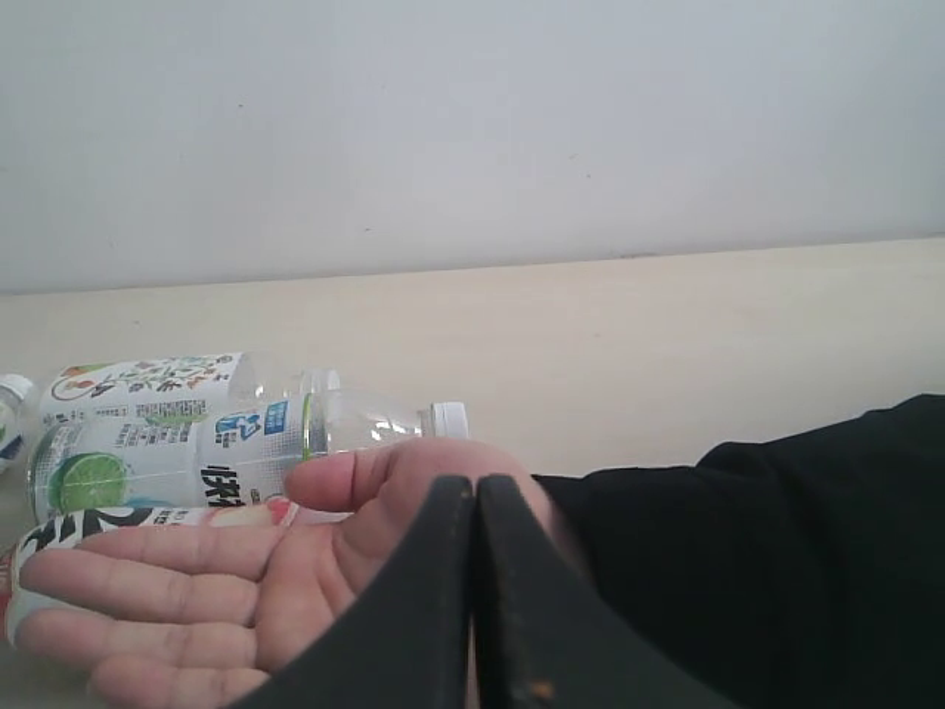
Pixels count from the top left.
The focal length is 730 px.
> Viewed from the camera, which direction does the black sleeve at (778, 564) move if it trades places with the white cap at (451, 424): left or right?
Left
> Pushing the bottle at (231, 458) leftward: does that bring it nearer the image centre?
No
> To focus on the bottle at (231, 458) instead of the black sleeve at (778, 564), should a photographer set the lens nearer or farther?
Farther
> Sweeping a vertical line from the image's left edge toward its right, would it reach the black sleeve at (778, 564) before the white cap at (451, 424)?
No
> If you crop this photo a little at a time from the top edge, which of the white cap at (451, 424) or the black sleeve at (778, 564) gets cut off first?
The white cap
> Moving the bottle at (231, 458) away from the photo's centre by pulling: which side is the puller on, left or right?
Left
